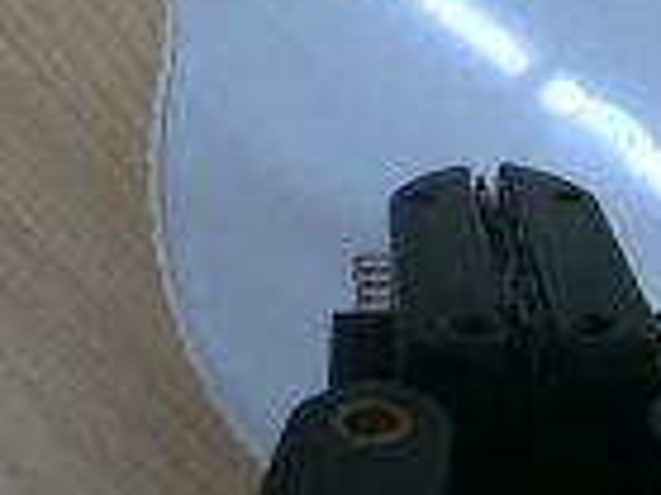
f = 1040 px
Q1. what is distance of the spot at pixel column 126, row 435 to the camera
A1. About 21.5 cm from the camera.

Q2. I'd like the distance from the camera to the spot at pixel column 287, row 59.
A2. Looks like 19.8 cm.

Q3. Estimate the distance between the camera and the spot at pixel column 187, row 11.
A3. That's 20.1 cm.

